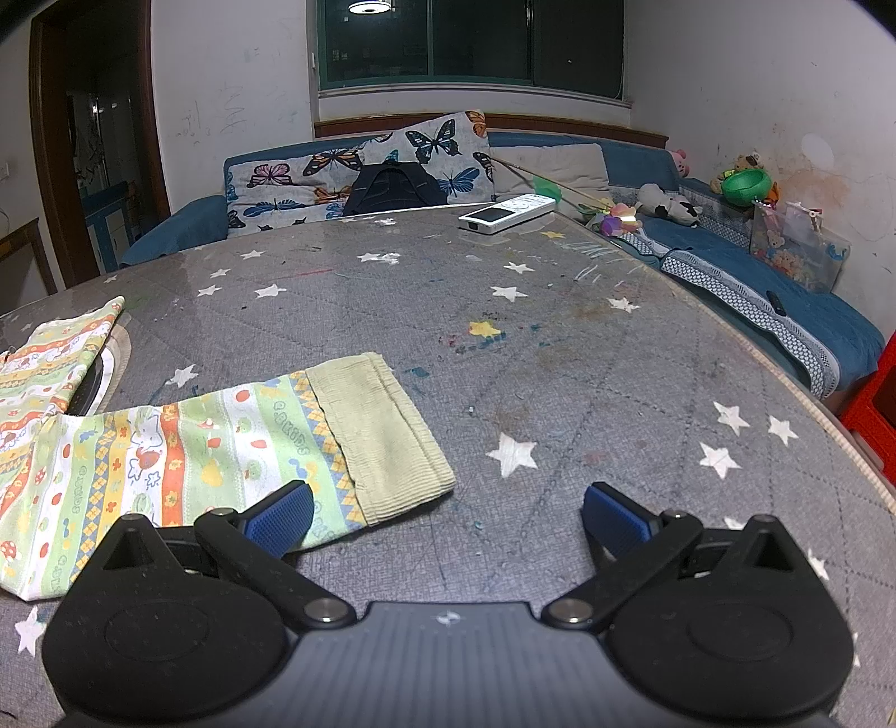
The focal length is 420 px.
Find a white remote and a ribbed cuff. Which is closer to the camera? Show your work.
White remote: at (507, 213), depth ~ 47.4 cm
Ribbed cuff: at (386, 431), depth ~ 19.1 cm
Compare the depths: 19.1 < 47.4
Closer to the camera: ribbed cuff
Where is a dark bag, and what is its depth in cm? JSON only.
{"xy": [392, 187], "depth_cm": 146.0}
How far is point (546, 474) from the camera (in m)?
0.178
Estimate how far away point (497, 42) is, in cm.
206.1
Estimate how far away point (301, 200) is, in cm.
153.8
